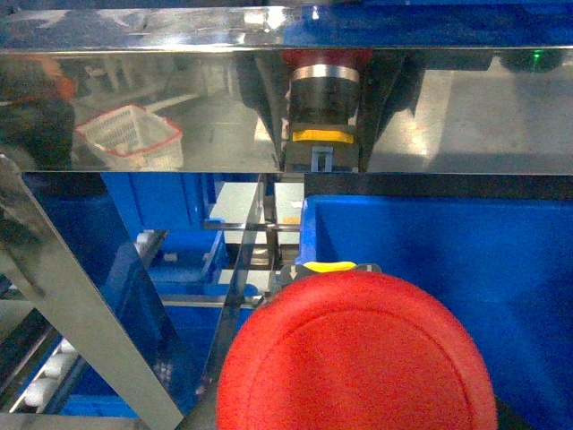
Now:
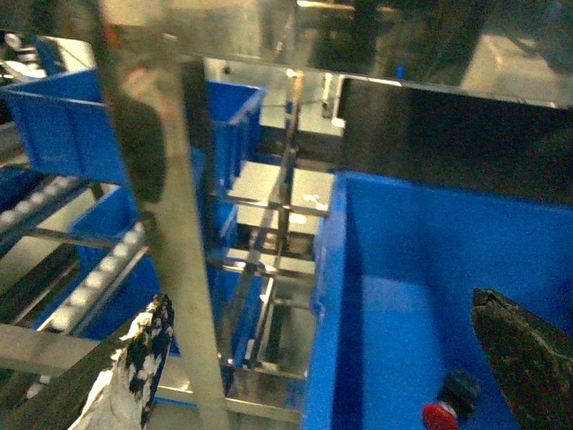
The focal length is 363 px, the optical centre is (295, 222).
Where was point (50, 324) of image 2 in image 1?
[24, 401]
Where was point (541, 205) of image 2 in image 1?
[525, 203]
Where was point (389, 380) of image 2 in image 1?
hidden
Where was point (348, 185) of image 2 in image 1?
[319, 210]
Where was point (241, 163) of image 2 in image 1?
[215, 188]
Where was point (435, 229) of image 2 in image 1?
[418, 241]
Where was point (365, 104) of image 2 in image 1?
hidden
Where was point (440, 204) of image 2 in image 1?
[419, 216]
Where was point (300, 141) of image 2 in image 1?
hidden
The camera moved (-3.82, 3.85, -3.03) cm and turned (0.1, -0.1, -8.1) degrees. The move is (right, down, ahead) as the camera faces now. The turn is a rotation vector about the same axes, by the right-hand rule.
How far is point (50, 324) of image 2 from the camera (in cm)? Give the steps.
Same point in image 1: (24, 401)
Lens distortion: small
Corrected for the turn = (24, 401) rotated by (-0.1, 0.1, 8.1) degrees = (2, 362)
Shift in x = 2 - 50 = -48 px
Pixels from centre = 2 - 295 = -293 px
Depth = (focal length * move right - pixels from centre * move ahead) / shift = (363 * (-3.82) - (-293) * (-3.03)) / (-48) = (-1386.66 - 887.79) / (-48) = -2274.45 / (-48) = 47.4 cm
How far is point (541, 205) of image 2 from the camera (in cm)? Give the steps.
Same point in image 1: (525, 203)
Lens distortion: small
Corrected for the turn = (525, 203) rotated by (-0.1, 0.1, 8.1) degrees = (526, 236)
Shift in y = 236 - 205 = 31 px
Pixels from centre = 236 - 222 = 14 px
Depth = (focal length * move down - pixels from centre * move ahead) / shift = (363 * 3.85 - 14 * (-3.03)) / 31 = (1397.55 - (-42.42)) / 31 = 1439.97 / 31 = 46.5 cm
